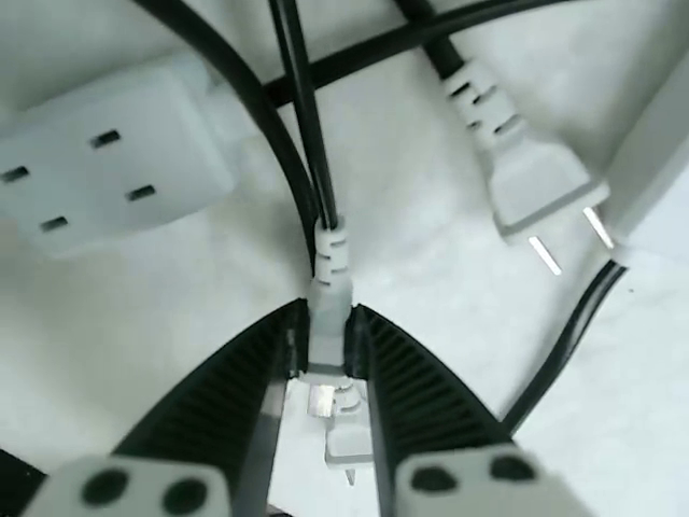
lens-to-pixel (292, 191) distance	11.8 centimetres
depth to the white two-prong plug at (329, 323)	12.7 centimetres
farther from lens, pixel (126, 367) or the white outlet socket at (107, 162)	Pixel (126, 367)
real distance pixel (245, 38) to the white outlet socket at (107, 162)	3.9 centimetres
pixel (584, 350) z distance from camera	15.0 centimetres
